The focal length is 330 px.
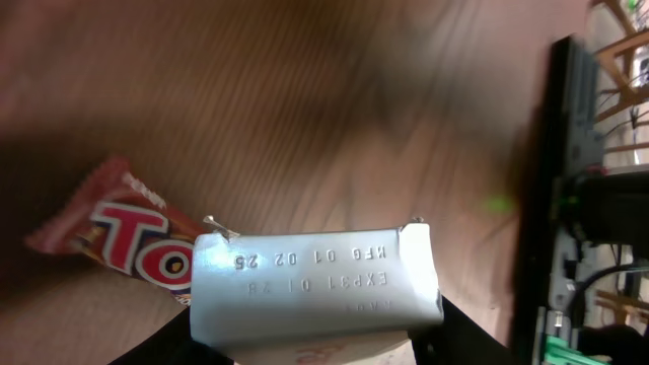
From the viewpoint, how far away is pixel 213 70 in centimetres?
20.4

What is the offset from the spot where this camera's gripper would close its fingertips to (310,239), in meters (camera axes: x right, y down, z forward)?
(-0.003, -0.021, -0.023)

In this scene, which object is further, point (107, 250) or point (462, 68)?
point (462, 68)

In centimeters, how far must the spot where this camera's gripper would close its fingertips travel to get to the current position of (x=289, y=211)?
12.3

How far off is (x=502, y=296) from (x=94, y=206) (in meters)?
0.32

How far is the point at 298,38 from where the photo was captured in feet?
0.77

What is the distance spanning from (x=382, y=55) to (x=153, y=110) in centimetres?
17.7

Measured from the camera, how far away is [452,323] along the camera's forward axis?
0.224ft

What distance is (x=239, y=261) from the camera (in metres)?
0.07

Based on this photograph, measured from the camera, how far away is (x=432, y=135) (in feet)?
0.92

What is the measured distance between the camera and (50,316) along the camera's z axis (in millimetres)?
154

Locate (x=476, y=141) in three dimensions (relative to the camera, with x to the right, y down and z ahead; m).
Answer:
(0.139, -0.039, 0.306)

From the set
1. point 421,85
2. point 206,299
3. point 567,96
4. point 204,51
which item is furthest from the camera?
point 567,96

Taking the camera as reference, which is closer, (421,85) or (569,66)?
(421,85)

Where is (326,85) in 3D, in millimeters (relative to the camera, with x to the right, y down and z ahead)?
(-1, -71, 240)

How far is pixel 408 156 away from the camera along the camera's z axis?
0.875 feet

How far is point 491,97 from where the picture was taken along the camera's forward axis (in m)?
0.33

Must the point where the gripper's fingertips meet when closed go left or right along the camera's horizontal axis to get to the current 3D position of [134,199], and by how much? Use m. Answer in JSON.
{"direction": "left", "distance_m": 0.091}

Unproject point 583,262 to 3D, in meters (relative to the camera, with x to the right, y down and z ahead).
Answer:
(0.244, 0.075, 0.309)

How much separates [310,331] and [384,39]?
0.850ft

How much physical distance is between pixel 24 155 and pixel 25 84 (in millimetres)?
36

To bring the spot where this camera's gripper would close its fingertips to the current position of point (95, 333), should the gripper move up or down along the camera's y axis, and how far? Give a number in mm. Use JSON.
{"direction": "down", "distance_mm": 40}

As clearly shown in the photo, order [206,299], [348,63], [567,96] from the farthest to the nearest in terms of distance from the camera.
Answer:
[567,96] → [348,63] → [206,299]

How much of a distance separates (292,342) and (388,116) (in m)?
0.22

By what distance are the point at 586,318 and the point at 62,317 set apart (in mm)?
400

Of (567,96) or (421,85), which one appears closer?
(421,85)

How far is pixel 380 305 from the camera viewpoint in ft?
0.22
